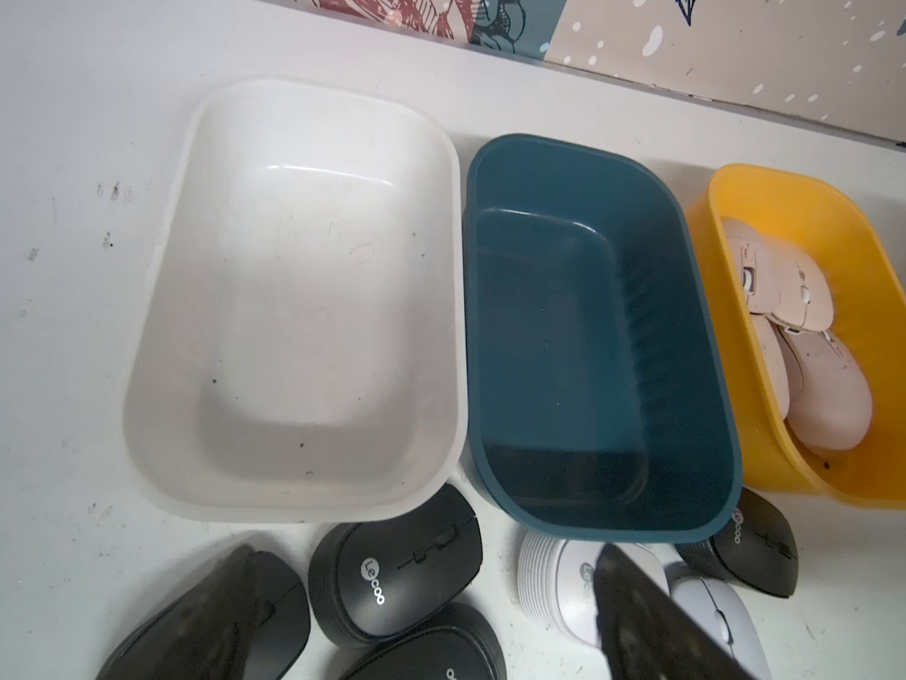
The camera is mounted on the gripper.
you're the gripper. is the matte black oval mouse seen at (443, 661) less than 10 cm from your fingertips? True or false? False
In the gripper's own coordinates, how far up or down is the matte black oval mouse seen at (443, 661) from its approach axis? Down 13.3 cm
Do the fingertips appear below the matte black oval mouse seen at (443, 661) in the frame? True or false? False
